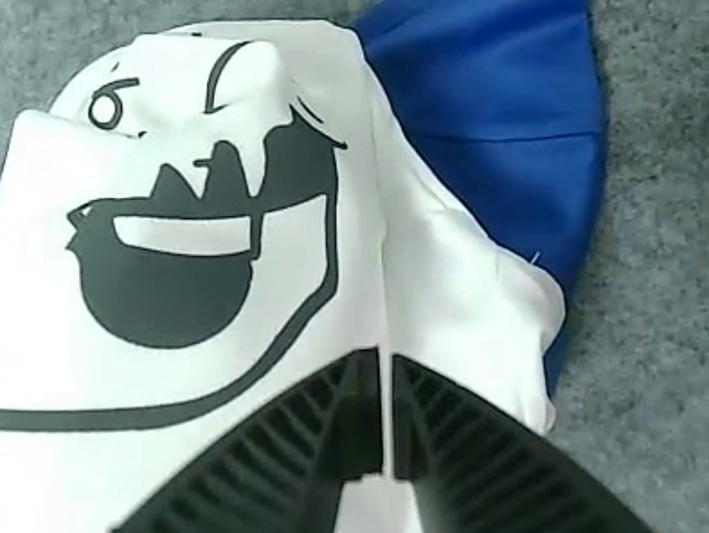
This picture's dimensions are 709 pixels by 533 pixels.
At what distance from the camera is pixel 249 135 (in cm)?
19.6

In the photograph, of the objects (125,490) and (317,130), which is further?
(317,130)

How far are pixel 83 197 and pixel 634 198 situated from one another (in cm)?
16.5

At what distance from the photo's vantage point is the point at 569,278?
0.252 meters

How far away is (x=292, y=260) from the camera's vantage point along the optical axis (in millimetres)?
198

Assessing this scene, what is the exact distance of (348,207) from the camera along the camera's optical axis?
0.684 feet

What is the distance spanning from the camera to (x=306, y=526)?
9.8 cm

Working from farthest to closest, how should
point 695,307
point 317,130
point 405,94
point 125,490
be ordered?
point 405,94
point 695,307
point 317,130
point 125,490

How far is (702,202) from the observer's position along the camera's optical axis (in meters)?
0.250

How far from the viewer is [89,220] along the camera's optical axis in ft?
0.629

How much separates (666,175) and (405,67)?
9.3cm

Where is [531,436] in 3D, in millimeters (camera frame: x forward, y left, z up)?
(109, -24, -23)

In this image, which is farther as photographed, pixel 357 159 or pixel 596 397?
pixel 596 397

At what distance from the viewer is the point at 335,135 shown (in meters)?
0.215

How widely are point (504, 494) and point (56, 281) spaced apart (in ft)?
0.408

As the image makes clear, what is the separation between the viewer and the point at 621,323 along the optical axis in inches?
10.08

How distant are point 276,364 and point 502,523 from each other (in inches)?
3.99

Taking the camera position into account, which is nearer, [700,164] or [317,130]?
[317,130]

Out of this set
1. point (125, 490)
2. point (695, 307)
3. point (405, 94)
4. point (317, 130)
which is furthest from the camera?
point (405, 94)

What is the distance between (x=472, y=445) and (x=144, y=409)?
93 millimetres

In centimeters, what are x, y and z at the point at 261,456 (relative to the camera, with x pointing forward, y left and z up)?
(10.6, 1.2, -2.4)

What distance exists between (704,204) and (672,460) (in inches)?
3.19

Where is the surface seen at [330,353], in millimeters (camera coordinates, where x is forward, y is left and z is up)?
(195, 6, -21)
